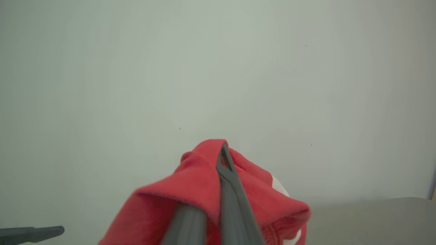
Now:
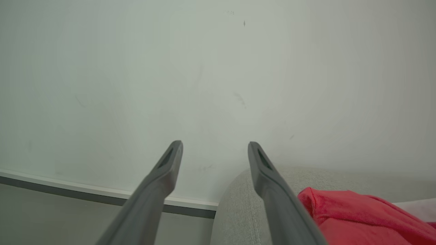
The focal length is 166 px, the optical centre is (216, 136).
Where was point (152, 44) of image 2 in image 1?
[126, 151]
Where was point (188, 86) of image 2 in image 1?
[152, 172]
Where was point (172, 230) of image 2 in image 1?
out of view
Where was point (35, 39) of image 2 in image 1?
[43, 156]
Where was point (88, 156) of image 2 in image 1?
[78, 234]
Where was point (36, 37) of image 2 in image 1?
[44, 154]
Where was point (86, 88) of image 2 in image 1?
[79, 184]
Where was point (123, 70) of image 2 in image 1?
[107, 169]
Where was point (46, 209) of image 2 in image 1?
out of view
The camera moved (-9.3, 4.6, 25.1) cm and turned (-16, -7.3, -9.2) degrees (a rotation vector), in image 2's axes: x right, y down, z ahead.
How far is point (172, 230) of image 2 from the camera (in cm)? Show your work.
Match in image 1: out of view, so can't triangulate
Depth by eye ≈ 53.3 cm
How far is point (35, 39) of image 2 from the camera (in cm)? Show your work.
Match in image 1: (43, 156)
Lens distortion: too large to triangulate
Depth by eye ≈ 36.9 cm
